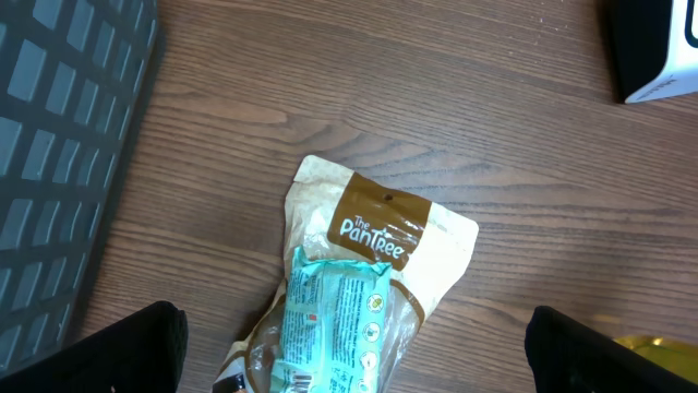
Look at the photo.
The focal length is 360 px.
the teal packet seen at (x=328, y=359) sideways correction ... 1.5 cm to the left.
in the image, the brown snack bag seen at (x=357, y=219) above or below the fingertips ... Above.
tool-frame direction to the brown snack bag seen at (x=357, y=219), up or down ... Down.
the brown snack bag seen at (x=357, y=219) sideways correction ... 0.5 cm to the right.
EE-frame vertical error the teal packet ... 14.0 cm down.
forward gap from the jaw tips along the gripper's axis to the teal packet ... 10.3 cm.
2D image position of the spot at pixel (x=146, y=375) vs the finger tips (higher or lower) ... Lower.
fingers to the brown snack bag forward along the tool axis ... 16.5 cm.
